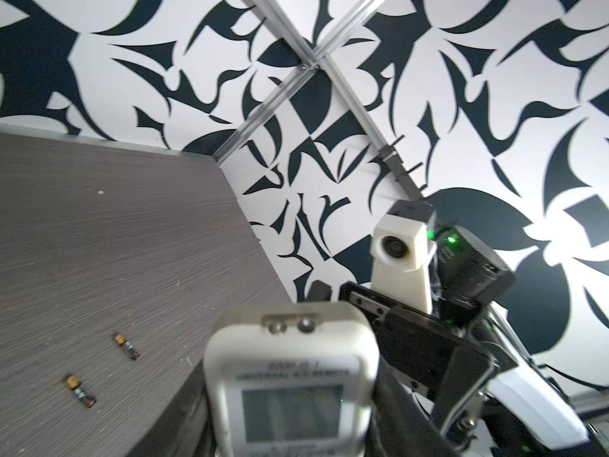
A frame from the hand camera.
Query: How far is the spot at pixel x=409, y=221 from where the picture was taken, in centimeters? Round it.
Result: 19cm
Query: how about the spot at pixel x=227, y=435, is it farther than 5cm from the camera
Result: Yes
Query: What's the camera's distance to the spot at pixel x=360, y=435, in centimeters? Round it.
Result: 8cm
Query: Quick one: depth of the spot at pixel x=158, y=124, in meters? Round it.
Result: 0.60m
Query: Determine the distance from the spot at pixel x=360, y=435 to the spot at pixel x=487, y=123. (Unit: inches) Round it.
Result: 29in
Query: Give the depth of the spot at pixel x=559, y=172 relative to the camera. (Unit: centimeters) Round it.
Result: 59cm
